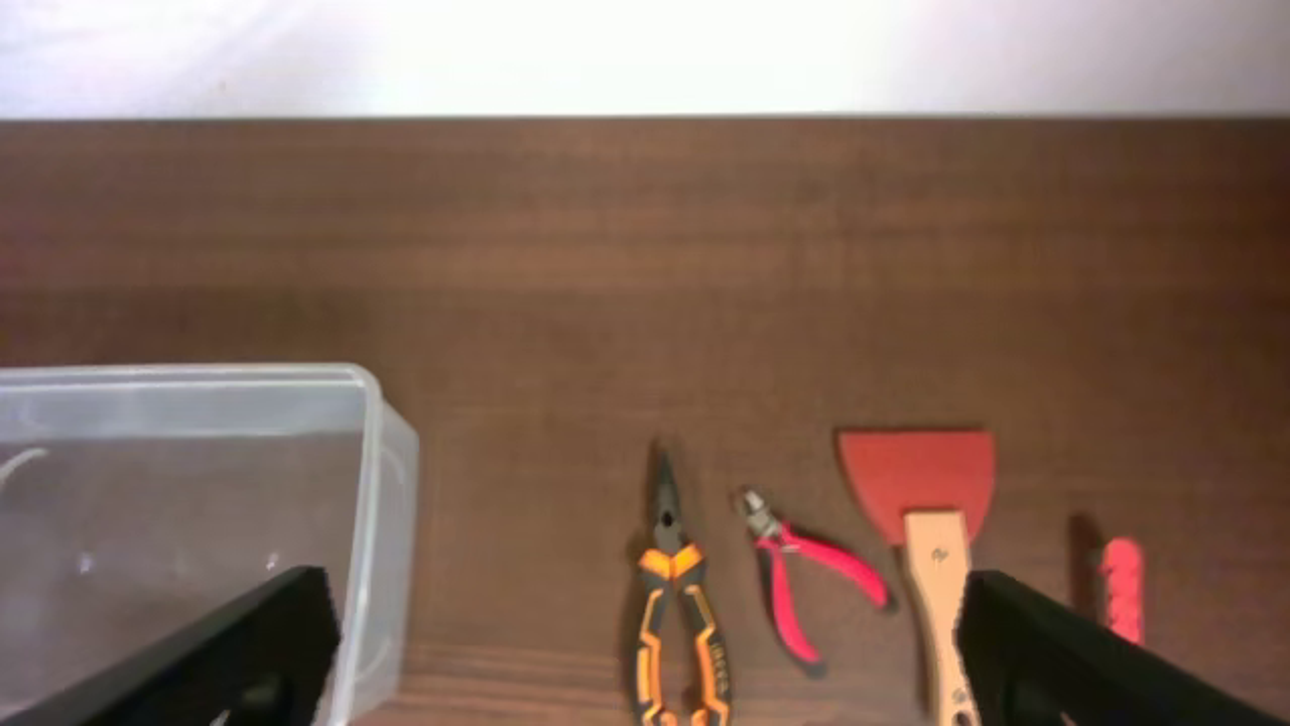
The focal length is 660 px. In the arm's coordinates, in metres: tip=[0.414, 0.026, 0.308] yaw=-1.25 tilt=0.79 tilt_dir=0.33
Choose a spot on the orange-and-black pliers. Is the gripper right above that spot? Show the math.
Orange-and-black pliers: pixel (674, 565)
Going straight down, the gripper lands at: (645, 607)
Offset right in the picture ≈ 0.017 m
Offset up in the picture ≈ 0.023 m
Picture right, in the arm's axes = (cos(yaw), sin(yaw)) = (cos(-1.25), sin(-1.25)) = (0.315, -0.949)
Picture up, in the arm's axes = (-sin(yaw), cos(yaw)) = (0.949, 0.315)
Move = offset right × picture right + offset up × picture up = 0.017 × (0.315, -0.949) + 0.023 × (0.949, 0.315) = (0.027, -0.009) m
Goal = tip + move = (0.414, 0.026) + (0.027, -0.009) = (0.441, 0.017) m
Length of the move = √(0.027² + (-0.009)²) = 0.028 m
Lined up (within 0.02 m)? 0.028 ≥ 0.02, so no
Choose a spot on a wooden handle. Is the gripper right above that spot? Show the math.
Wooden handle: pixel (938, 557)
Going straight down, the gripper lands at: (645, 607)
Offset right in the picture ≈ 0.173 m
Offset up in the picture ≈ 0.029 m
Picture right, in the arm's axes = (cos(yaw), sin(yaw)) = (cos(-1.25), sin(-1.25)) = (0.315, -0.949)
Picture up, in the arm's axes = (-sin(yaw), cos(yaw)) = (0.949, 0.315)
Move = offset right × picture right + offset up × picture up = 0.173 × (0.315, -0.949) + 0.029 × (0.949, 0.315) = (0.082, -0.155) m
Goal = tip + move = (0.414, 0.026) + (0.082, -0.155) = (0.496, -0.129) m
Length of the move = √(0.082² + (-0.155)²) = 0.175 m
Lined up (within 0.02 m)? 0.175 ≥ 0.02, so no
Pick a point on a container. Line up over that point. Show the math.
Container: pixel (198, 476)
Going straight down, the gripper lands at: (645, 607)
Offset right in the picture ≈ -0.295 m
Offset up in the picture ≈ 0.075 m
Picture right, in the arm's axes = (cos(yaw), sin(yaw)) = (cos(-1.25), sin(-1.25)) = (0.315, -0.949)
Picture up, in the arm's axes = (-sin(yaw), cos(yaw)) = (0.949, 0.315)
Move = offset right × picture right + offset up × picture up = -0.295 × (0.315, -0.949) + 0.075 × (0.949, 0.315) = (-0.022, 0.304) m
Goal = tip + move = (0.414, 0.026) + (-0.022, 0.304) = (0.392, 0.330) m
Length of the move = √((-0.022)² + 0.304²) = 0.305 m
Lined up before moving (within 0.02 m)? 0.305 ≥ 0.02, so no
